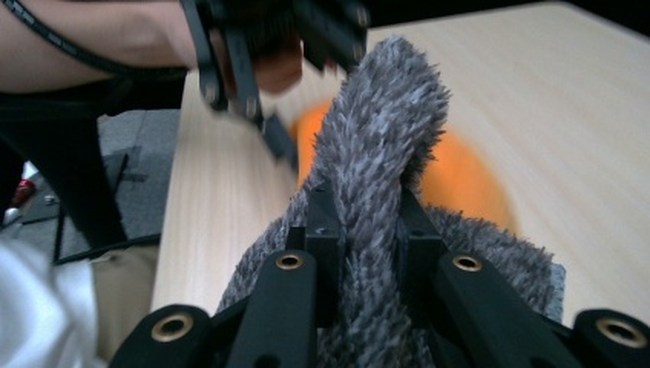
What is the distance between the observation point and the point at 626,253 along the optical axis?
0.226 metres

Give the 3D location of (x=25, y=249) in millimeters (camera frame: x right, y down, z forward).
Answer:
(-286, 62, 316)

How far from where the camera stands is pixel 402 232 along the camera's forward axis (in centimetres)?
7.4

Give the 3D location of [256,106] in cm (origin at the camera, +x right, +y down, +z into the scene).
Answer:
(-3.5, -4.0, 17.1)

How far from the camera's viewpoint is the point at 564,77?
388 mm

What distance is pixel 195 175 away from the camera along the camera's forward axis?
12.17 inches

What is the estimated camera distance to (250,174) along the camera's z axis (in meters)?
0.306

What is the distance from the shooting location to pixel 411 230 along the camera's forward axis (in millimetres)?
72

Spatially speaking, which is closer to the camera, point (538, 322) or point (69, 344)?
point (538, 322)

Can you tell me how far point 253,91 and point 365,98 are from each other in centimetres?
9.6

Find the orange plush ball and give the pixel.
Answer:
(462,180)

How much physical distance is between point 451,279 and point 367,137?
0.131 ft

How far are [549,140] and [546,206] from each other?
89mm

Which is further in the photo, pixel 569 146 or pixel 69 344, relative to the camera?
pixel 569 146

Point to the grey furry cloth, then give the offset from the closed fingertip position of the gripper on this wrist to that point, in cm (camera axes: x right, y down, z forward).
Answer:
(384,115), offset (0.7, -2.4, -2.5)

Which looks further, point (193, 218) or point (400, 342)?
point (193, 218)

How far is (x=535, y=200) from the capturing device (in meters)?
0.264

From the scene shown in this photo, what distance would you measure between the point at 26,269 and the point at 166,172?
3.579ft

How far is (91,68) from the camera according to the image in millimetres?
282
